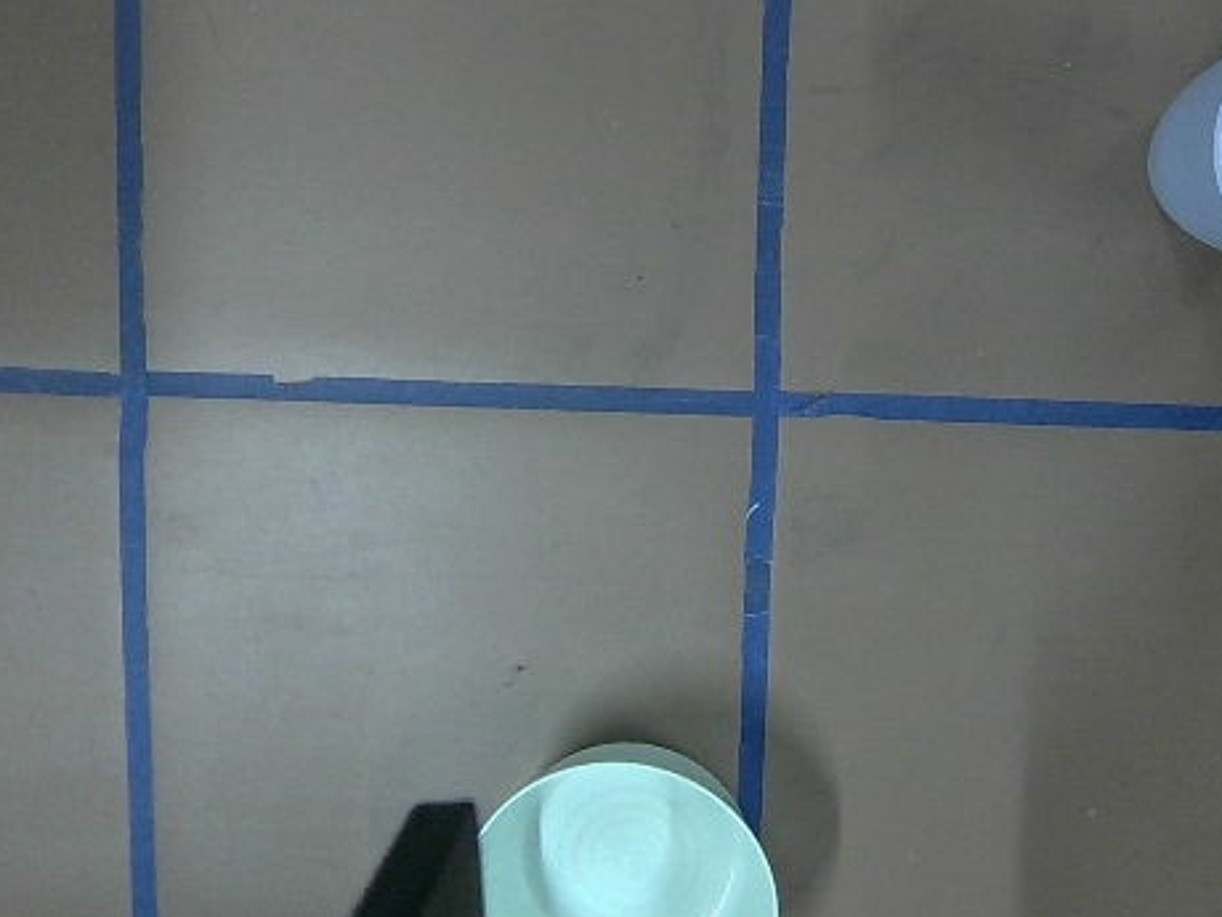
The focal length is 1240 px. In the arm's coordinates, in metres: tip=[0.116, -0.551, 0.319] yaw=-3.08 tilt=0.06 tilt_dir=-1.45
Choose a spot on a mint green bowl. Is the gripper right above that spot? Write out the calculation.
Mint green bowl: pixel (630, 889)
Going straight down, the gripper lands at: (794, 480)
Error right in the picture ≈ -0.069 m
Error up in the picture ≈ -0.166 m
Picture right, in the arm's axes = (cos(yaw), sin(yaw)) = (cos(-3.08), sin(-3.08)) = (-0.998, -0.062)
Picture up, in the arm's axes = (-sin(yaw), cos(yaw)) = (0.062, -0.998)
Move = error right × picture right + error up × picture up = -0.069 × (-0.998, -0.062) + (-0.166) × (0.062, -0.998) = (0.059, 0.170) m
Target = tip + move = (0.116, -0.551) + (0.059, 0.170) = (0.175, -0.381) m
Length of the move = √(0.059² + 0.170²) = 0.180 m
Lined up (within 0.02 m)? 0.180 ≥ 0.02, so no
